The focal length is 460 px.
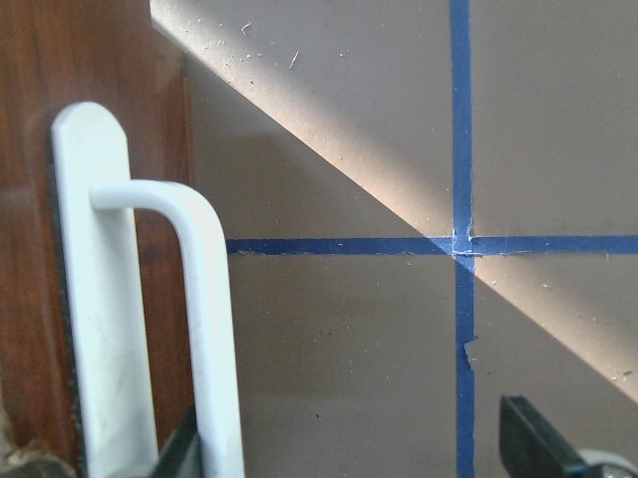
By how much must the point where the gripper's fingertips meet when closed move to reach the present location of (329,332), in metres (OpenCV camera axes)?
(-0.007, -0.004, 0.114)

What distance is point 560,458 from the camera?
10.9cm

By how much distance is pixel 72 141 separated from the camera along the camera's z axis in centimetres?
12.1

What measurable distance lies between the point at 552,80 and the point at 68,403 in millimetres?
251

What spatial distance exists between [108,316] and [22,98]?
0.195ft

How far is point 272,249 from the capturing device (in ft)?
0.912

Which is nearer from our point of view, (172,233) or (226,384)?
(226,384)

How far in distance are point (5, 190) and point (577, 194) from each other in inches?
9.63

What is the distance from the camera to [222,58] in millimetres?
274

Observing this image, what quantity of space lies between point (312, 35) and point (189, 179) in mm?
110

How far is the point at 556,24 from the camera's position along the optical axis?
0.233 metres

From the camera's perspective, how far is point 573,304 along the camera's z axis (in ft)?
0.798

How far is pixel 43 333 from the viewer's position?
0.117 meters

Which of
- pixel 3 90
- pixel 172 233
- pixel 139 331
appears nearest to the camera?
pixel 3 90

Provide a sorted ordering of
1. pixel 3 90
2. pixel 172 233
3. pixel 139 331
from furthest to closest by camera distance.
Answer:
1. pixel 172 233
2. pixel 139 331
3. pixel 3 90

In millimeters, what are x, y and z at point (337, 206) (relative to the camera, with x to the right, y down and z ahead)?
(10, -20, 267)

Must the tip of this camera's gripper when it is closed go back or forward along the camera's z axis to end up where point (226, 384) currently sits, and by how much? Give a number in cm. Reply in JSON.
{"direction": "back", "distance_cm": 4.0}

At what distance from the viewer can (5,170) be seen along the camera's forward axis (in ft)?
0.364

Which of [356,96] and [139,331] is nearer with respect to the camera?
[139,331]

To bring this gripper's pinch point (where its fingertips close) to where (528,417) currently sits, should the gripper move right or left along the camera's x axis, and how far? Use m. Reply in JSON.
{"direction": "right", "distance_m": 0.046}

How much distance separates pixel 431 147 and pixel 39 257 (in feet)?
0.645

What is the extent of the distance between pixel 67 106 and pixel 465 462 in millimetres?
262

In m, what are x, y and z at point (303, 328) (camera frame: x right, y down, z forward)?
(-0.010, 0.052, 0.278)

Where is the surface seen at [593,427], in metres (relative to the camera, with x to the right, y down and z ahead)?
(0.146, 0.100, 0.247)

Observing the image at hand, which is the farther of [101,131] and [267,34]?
[267,34]

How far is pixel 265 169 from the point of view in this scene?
275 mm

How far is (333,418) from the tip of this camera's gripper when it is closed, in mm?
129
